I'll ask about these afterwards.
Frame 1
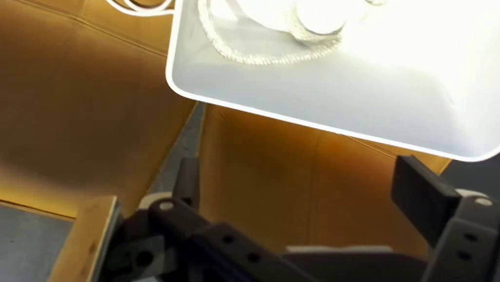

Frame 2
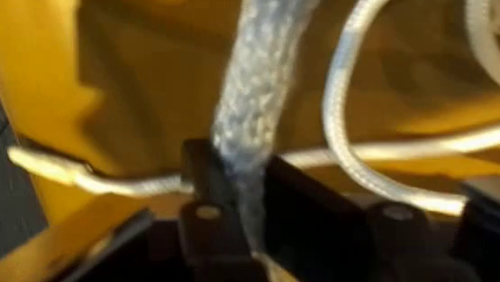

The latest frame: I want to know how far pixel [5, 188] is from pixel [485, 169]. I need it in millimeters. 1061 mm
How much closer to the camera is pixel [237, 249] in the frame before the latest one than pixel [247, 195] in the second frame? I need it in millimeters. 70 mm
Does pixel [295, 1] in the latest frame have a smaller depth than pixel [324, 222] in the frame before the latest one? yes
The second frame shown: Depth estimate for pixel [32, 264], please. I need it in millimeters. 107 mm
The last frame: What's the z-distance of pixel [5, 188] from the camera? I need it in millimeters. 1161 mm
